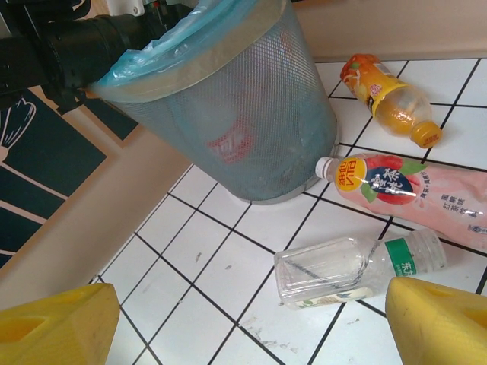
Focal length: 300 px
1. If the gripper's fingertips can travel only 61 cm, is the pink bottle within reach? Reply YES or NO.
YES
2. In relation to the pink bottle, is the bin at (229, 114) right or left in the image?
left
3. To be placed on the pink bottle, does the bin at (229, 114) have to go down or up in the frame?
down
